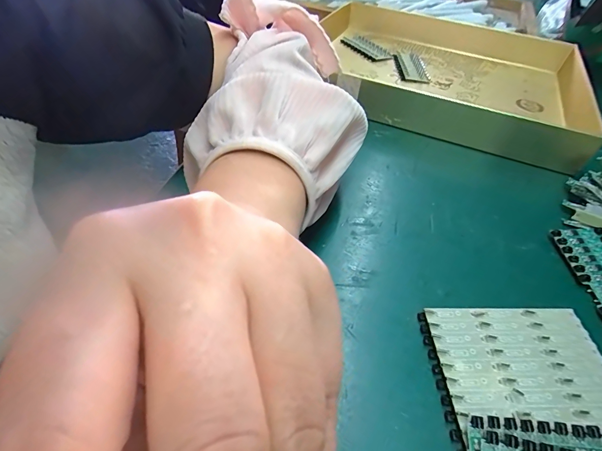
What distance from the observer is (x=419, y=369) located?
193 millimetres

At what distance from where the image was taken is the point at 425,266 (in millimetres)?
240

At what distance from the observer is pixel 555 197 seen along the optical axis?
303mm

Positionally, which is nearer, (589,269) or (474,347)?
(474,347)

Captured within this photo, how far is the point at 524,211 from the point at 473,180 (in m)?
0.050

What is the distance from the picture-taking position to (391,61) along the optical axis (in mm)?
473

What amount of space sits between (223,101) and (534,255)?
0.247m

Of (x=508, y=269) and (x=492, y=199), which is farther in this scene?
(x=492, y=199)

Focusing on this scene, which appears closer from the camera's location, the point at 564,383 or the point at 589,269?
the point at 564,383

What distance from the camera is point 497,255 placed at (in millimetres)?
254

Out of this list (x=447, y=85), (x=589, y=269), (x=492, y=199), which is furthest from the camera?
(x=447, y=85)

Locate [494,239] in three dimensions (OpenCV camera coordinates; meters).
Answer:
(0.149, 0.011, 0.265)

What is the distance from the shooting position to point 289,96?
199 millimetres

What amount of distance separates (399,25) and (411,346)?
523mm

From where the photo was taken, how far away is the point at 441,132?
1.155 ft

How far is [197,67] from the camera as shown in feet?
0.777

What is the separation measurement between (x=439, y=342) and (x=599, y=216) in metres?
0.192

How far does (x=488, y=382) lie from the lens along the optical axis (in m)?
0.184

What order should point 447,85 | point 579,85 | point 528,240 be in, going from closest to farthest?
point 528,240, point 447,85, point 579,85

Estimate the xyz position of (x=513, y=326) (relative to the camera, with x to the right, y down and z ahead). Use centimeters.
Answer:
(12.8, 6.1, 20.8)

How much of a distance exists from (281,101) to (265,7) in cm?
10.5

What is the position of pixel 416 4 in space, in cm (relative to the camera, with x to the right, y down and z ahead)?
(20.4, -39.1, 60.8)

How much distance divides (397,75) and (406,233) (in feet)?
0.939
